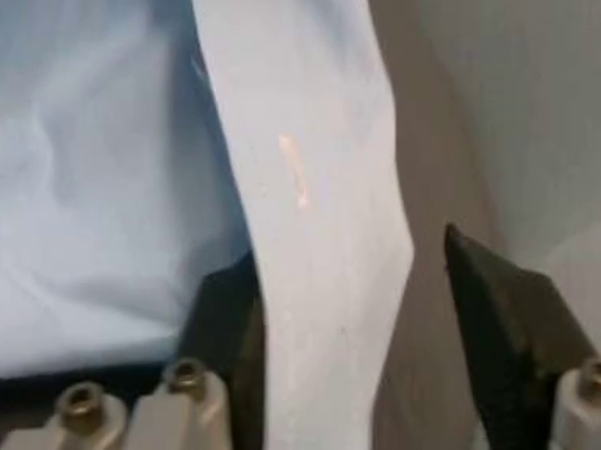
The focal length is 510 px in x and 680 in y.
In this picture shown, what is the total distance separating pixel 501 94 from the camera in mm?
514

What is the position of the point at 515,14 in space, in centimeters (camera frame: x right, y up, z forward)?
(20.6, 15.1, 48.7)

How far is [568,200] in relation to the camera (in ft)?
1.630

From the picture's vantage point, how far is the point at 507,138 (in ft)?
1.710

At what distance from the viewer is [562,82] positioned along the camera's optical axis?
481mm

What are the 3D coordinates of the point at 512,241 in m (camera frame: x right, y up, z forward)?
(0.228, -0.013, 0.535)

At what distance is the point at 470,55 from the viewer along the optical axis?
520 millimetres

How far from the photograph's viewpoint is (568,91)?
48.0 centimetres

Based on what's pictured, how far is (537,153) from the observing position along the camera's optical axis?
0.508 meters

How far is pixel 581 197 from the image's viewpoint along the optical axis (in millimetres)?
490

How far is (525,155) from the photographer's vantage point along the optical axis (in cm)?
51.6
